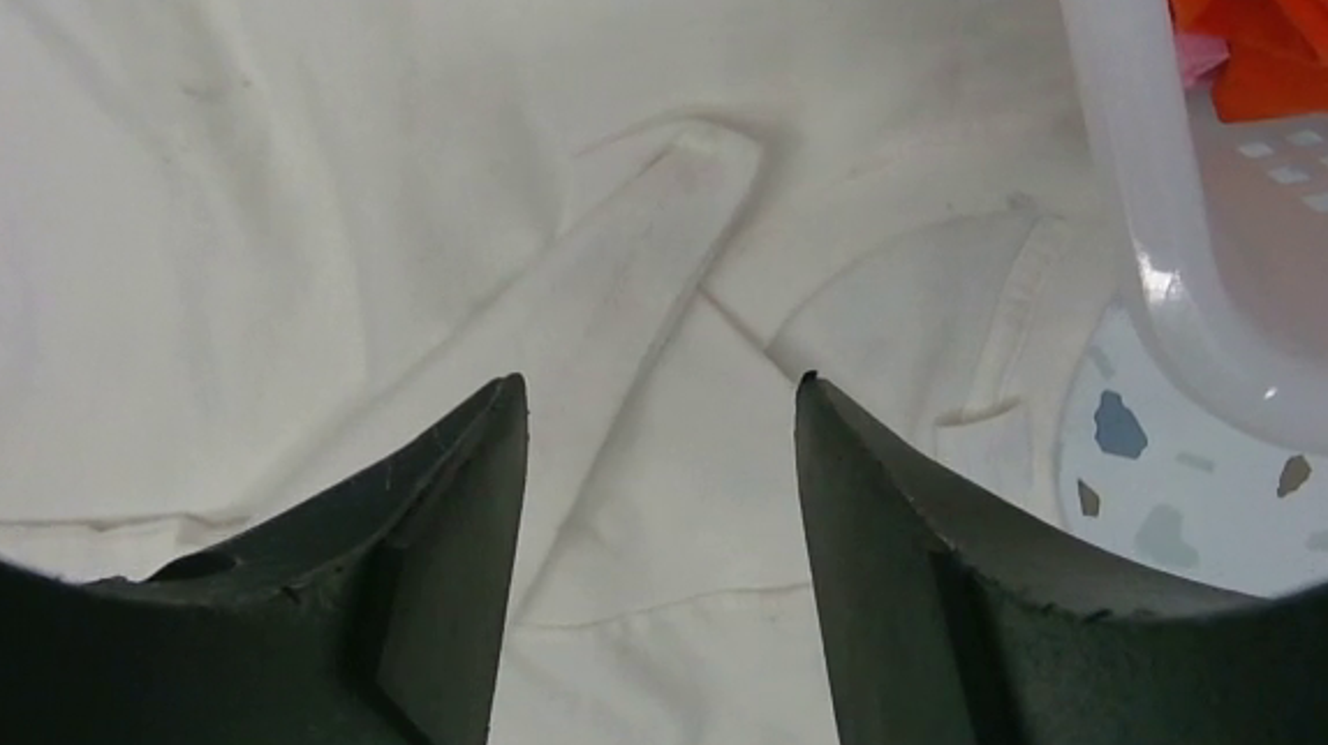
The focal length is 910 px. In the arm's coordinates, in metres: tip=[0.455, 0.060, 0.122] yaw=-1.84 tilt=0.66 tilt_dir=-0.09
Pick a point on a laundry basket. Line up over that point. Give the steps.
Laundry basket: at (1257, 223)
Where the gripper would land: (715, 269)
Gap right in the picture ≈ 0.111 m
Gap up in the picture ≈ 0.024 m
Picture right, in the arm's axes = (cos(yaw), sin(yaw)) = (cos(-1.84), sin(-1.84)) = (-0.266, -0.964)
Picture up, in the arm's axes = (-sin(yaw), cos(yaw)) = (0.964, -0.266)
Move = gap right · picture right + gap up · picture up = 0.111 · (-0.266, -0.964) + 0.024 · (0.964, -0.266) = (-0.006, -0.113) m
Target = tip + move = (0.455, 0.060) + (-0.006, -0.113) = (0.449, -0.053) m
Distance to move = √((-0.006)² + (-0.113)²) = 0.113 m
Lined up to begin with (within 0.02 m)? 0.113 ≥ 0.02, so no
